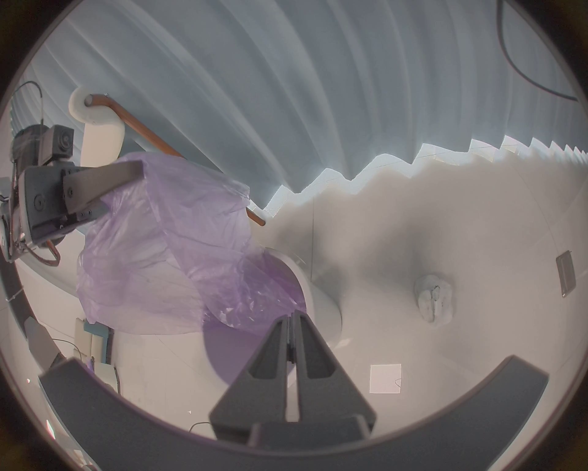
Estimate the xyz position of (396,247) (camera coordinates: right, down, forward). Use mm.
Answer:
(267, 27, 366)

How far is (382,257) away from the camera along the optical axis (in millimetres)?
374

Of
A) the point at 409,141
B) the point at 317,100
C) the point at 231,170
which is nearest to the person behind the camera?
the point at 317,100

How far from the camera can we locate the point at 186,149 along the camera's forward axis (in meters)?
0.414

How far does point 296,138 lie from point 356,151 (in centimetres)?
19.2

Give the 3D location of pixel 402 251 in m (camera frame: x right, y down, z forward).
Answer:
(0.278, 0.037, 0.352)

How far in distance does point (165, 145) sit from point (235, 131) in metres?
0.230

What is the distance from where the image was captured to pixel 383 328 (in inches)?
11.70

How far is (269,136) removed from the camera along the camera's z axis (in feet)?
1.349

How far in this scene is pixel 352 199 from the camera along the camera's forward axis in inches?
19.83

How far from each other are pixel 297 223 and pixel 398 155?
1.399 feet

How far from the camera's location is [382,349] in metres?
0.277

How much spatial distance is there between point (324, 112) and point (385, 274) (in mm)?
421

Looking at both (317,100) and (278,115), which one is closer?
(317,100)

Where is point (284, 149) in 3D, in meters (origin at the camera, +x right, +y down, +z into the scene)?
(-0.028, -0.273, 0.457)

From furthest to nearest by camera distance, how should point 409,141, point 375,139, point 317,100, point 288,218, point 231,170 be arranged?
point 288,218 > point 231,170 > point 375,139 > point 409,141 > point 317,100

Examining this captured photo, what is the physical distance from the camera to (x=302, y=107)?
1.243 feet

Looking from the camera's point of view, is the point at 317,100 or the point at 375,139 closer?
the point at 317,100

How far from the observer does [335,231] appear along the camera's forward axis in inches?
19.03

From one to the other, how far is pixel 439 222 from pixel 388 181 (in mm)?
210

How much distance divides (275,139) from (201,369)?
0.872m

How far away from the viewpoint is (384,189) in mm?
458

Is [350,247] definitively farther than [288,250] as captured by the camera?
No
